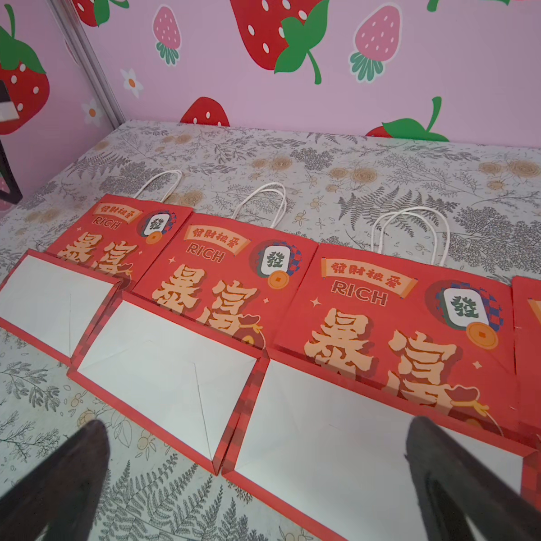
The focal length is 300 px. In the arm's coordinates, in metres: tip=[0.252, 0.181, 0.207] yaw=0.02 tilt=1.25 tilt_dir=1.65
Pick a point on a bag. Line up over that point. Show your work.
Bag: pixel (226, 277)
Going straight down, the gripper lands at: (302, 526)
Gap right in the picture ~ -0.073 m
Gap up in the picture ~ 0.237 m
Picture right, in the arm's axes = (cos(yaw), sin(yaw)) = (cos(0.02), sin(0.02)) = (1.000, 0.020)
Picture up, in the arm's axes = (-sin(yaw), cos(yaw)) = (-0.020, 1.000)
Move = gap right * picture right + gap up * picture up = -0.073 * (1.000, 0.020) + 0.237 * (-0.020, 1.000) = (-0.078, 0.236) m
Goal = tip + move = (0.252, 0.181) + (-0.078, 0.236) = (0.174, 0.417) m
Length of the move = sqrt((-0.078)**2 + 0.236**2) = 0.249 m
Already lined up (within 0.02 m)? 0.249 >= 0.02, so no
